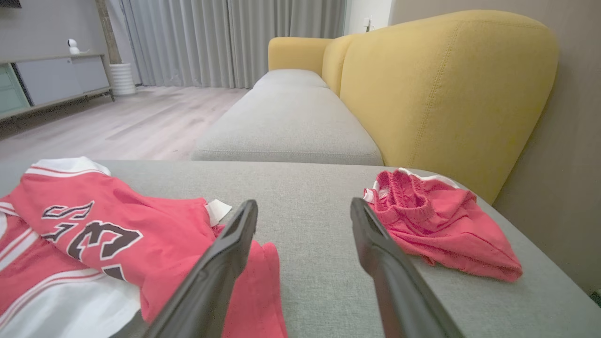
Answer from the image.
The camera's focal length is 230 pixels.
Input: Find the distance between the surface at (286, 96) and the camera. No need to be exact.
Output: About 108 cm.
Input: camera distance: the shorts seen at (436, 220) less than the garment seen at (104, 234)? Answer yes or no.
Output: No.
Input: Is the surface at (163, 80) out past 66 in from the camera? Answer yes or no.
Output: Yes.
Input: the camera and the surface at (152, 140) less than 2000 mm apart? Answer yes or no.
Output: Yes.
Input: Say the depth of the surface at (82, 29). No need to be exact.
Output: Its depth is about 231 cm.
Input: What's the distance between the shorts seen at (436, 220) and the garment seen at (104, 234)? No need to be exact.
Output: Estimated: 34 cm.
